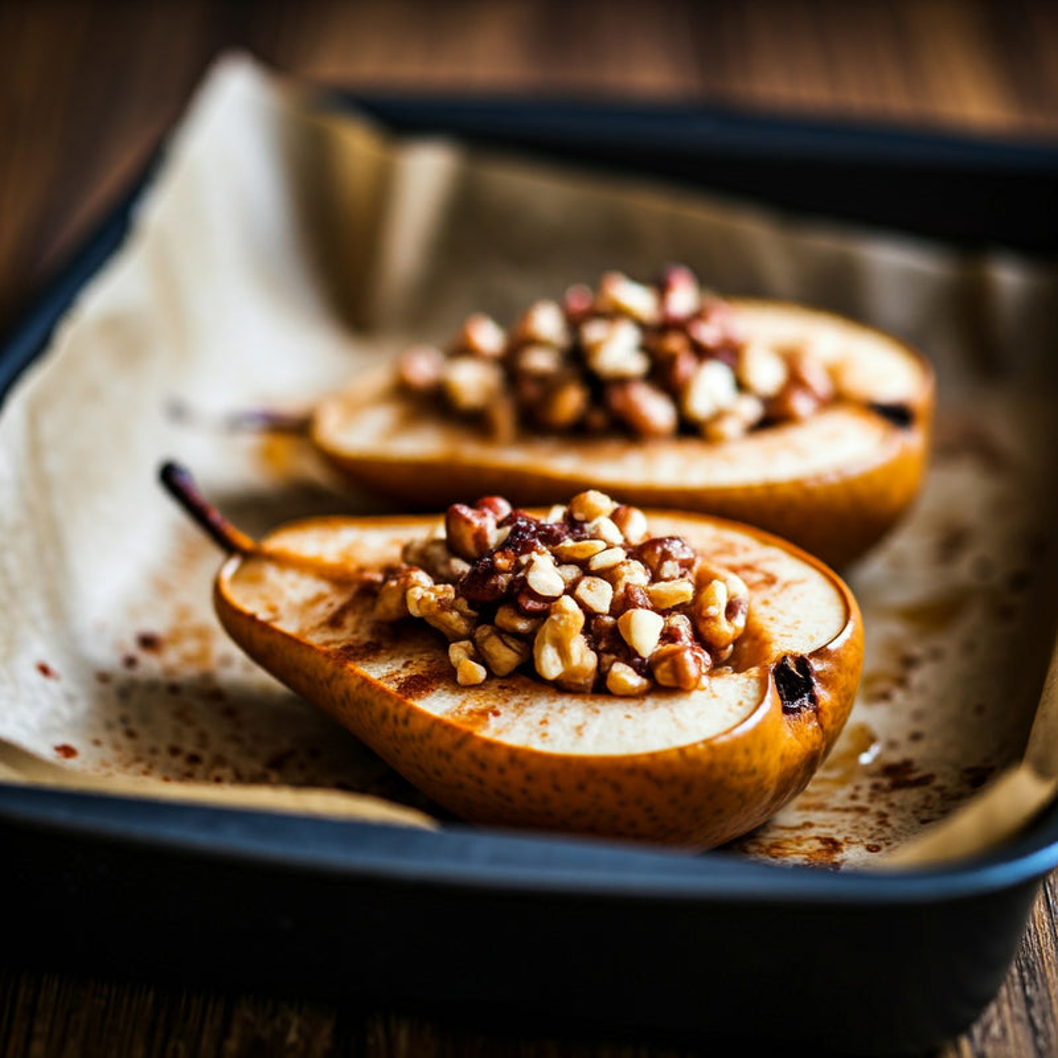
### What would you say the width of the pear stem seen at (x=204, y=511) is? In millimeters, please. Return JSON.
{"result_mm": 4}

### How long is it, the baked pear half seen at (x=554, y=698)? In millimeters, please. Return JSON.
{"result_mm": 89}

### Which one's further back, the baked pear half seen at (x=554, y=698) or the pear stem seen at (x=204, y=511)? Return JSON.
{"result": "pear stem"}

